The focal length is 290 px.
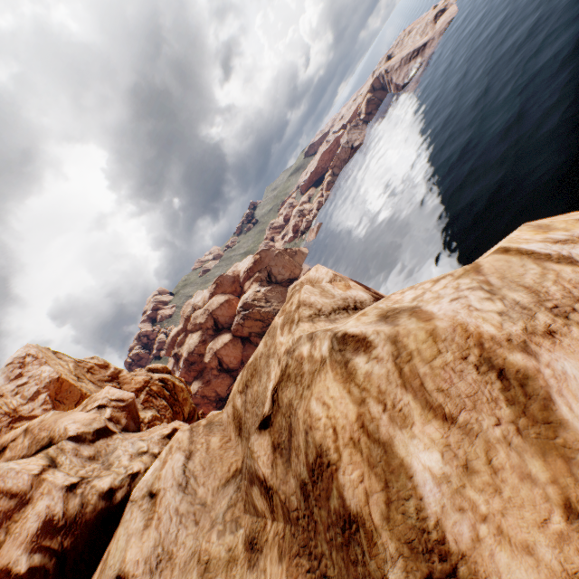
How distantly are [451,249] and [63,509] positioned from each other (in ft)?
169

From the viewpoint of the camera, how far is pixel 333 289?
14.2 feet

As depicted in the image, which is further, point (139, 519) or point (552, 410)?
point (139, 519)

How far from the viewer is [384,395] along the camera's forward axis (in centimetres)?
194

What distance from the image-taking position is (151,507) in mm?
4336

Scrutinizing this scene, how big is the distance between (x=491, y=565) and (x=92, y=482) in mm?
7922

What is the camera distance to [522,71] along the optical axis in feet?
176

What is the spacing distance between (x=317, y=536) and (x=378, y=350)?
149cm

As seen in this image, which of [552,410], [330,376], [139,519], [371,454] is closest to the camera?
[552,410]

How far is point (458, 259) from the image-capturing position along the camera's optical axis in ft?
143

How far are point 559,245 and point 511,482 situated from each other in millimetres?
1726

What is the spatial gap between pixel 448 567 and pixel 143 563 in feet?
14.0

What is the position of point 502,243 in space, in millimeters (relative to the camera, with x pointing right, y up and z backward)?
(1735, 372, -2357)

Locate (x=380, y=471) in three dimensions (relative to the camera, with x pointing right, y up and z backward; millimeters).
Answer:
(559, -1120, -1779)

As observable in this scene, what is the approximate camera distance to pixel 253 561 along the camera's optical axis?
113 inches

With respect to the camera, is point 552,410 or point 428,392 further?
point 428,392

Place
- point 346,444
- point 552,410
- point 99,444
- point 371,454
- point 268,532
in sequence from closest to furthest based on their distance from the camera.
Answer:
point 552,410 → point 371,454 → point 346,444 → point 268,532 → point 99,444

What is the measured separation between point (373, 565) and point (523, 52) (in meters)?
86.0

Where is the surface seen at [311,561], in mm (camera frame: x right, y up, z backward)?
(168, -2056, -2189)

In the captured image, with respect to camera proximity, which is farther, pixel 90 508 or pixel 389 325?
pixel 90 508

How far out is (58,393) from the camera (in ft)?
107

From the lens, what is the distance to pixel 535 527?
126 centimetres

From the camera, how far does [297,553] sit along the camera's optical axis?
2.32 metres
